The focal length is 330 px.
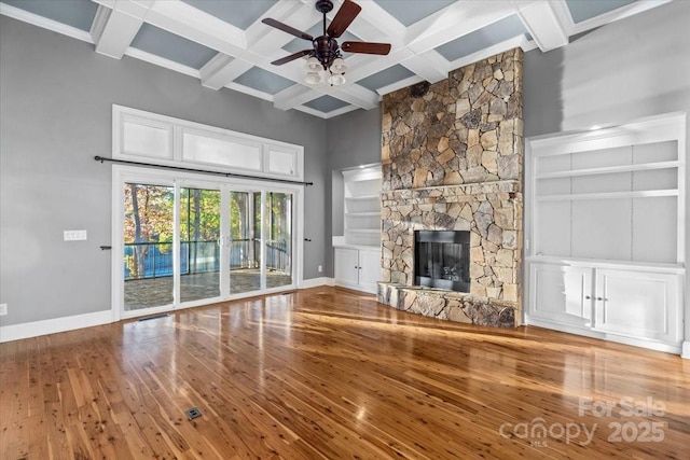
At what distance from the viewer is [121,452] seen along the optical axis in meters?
2.04

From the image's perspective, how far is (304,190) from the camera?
7258 millimetres

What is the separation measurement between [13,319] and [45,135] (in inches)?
88.9

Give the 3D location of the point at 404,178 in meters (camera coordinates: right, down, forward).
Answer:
(1.05, -0.90, 5.85)

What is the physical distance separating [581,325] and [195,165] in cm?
607

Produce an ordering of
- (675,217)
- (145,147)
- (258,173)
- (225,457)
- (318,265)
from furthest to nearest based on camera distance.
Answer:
(318,265)
(258,173)
(145,147)
(675,217)
(225,457)

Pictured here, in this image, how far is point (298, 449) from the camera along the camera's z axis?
6.78ft

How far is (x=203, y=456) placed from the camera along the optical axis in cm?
200

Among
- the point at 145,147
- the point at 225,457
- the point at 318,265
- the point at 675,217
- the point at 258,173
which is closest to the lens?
the point at 225,457

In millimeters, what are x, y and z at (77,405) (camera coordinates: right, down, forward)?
(-2045, 1341, 2557)

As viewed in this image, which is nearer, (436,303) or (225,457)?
(225,457)

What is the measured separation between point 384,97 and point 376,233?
273cm

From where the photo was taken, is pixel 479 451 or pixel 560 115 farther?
pixel 560 115

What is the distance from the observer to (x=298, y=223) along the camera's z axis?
717 cm

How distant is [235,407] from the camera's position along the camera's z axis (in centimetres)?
254

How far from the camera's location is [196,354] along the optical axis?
3549 mm

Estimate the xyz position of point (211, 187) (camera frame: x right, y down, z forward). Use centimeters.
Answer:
(-232, -73, 585)

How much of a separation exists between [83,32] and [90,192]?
2063 millimetres

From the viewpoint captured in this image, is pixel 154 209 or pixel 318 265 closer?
pixel 154 209

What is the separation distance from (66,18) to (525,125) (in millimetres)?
6043

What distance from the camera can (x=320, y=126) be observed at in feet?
24.8

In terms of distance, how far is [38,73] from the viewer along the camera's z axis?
4109mm

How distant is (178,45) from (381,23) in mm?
2870
